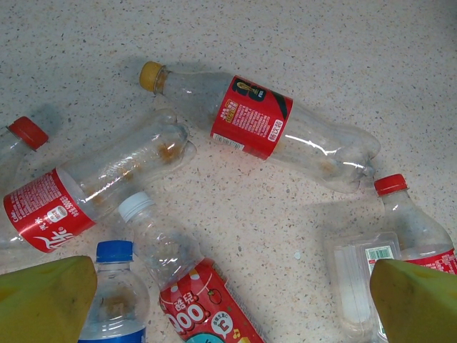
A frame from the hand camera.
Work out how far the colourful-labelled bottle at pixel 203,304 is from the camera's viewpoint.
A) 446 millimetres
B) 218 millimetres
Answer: B) 218 millimetres
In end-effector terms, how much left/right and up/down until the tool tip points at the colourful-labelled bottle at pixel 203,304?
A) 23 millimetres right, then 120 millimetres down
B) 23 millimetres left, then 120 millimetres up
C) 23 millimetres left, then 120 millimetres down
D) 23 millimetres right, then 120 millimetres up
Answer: C) 23 millimetres left, then 120 millimetres down
